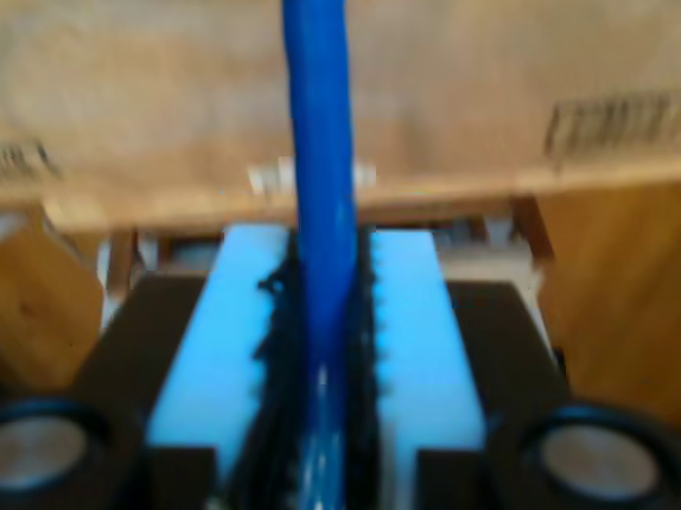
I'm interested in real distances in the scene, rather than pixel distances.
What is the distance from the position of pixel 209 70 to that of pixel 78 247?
5.031 feet

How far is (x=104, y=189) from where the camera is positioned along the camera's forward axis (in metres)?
0.422

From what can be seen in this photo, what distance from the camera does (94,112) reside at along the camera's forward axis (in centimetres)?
37.3

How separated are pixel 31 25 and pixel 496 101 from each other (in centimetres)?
23.5

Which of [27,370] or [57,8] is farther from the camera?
[27,370]

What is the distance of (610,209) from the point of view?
1933 mm

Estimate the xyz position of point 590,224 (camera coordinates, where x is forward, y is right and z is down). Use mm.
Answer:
(1977, 682, -83)

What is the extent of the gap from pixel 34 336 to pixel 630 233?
169.6 centimetres

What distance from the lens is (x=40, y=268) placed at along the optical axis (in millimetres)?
1829

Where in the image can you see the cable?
[316, 109]

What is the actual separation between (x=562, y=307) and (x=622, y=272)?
22.0cm

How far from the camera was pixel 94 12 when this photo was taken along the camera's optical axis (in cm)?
32.7

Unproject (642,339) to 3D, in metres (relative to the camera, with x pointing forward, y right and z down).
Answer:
(2.457, 1.022, 0.287)

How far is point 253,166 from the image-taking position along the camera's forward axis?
1.371 feet

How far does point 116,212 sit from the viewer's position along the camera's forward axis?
589mm

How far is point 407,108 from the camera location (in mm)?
395

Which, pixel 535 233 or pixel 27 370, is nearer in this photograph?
pixel 535 233

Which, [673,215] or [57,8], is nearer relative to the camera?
[57,8]
